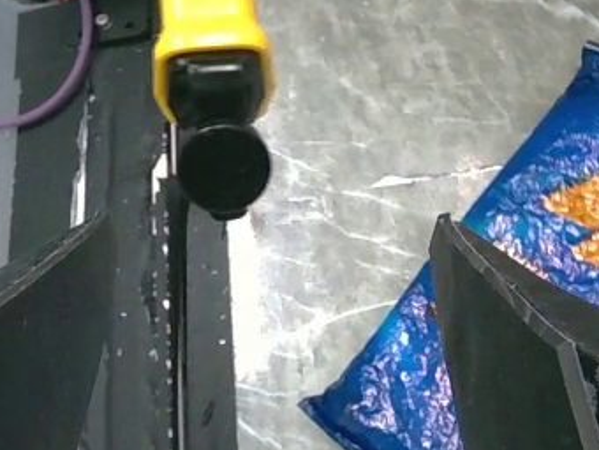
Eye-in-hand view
> Which is closer to where the photo was taken from, the point at (150, 108) or the point at (50, 406)?
The point at (50, 406) is closer.
> Which is closer to where the photo was taken from, the point at (446, 309) or the point at (196, 279)?
The point at (446, 309) is closer.
> Which is closer to where the photo was taken from, the point at (418, 330) or the point at (418, 175)?
The point at (418, 330) is closer.
> What's the depth of the point at (353, 156) in this frame?
Somewhere near 47.9 cm.
> Estimate how far the point at (418, 330) lies from the point at (446, 309) in the physical scene.
About 27.3 cm apart.
